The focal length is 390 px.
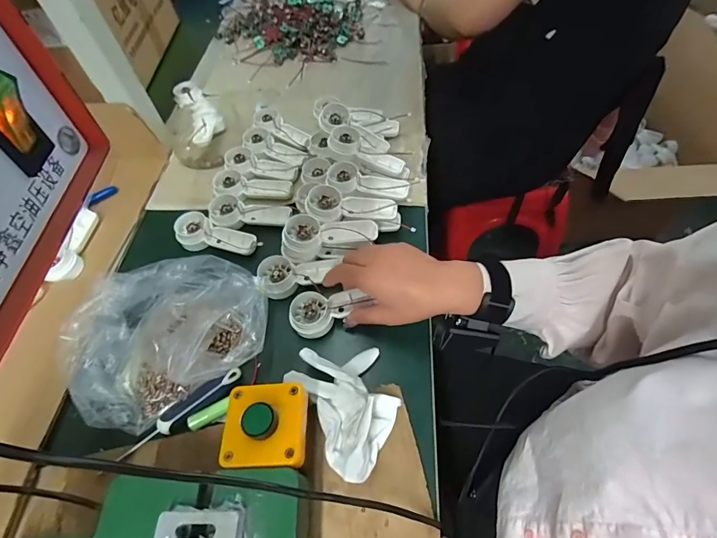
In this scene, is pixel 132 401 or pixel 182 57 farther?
pixel 182 57

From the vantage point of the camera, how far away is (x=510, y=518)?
13.01 inches

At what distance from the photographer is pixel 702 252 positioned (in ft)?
0.813

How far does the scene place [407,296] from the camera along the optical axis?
0.377m

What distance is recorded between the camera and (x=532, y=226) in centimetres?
93.5

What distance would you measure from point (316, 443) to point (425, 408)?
0.117m

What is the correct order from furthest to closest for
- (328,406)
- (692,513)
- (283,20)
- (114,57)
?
(283,20) > (114,57) > (328,406) > (692,513)

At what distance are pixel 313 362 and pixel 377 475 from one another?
119 mm

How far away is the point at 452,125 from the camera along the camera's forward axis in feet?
2.741

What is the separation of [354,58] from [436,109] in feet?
0.636

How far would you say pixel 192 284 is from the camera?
0.475 meters

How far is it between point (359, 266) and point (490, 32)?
0.558 meters

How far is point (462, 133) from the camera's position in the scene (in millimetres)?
843

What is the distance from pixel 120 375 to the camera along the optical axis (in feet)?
1.367

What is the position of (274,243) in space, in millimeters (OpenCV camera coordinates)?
(-106, -33, 499)

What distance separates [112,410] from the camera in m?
0.392

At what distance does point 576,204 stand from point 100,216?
1.310 m

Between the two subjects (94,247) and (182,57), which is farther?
(182,57)

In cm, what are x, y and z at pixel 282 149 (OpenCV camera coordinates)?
(-11.7, -18.3, 60.7)

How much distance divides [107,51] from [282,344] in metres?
0.437

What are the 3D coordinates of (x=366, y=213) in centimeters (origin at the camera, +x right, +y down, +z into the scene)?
(1.0, -7.0, 49.4)

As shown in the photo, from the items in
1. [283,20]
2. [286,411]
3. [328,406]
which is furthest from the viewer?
[283,20]
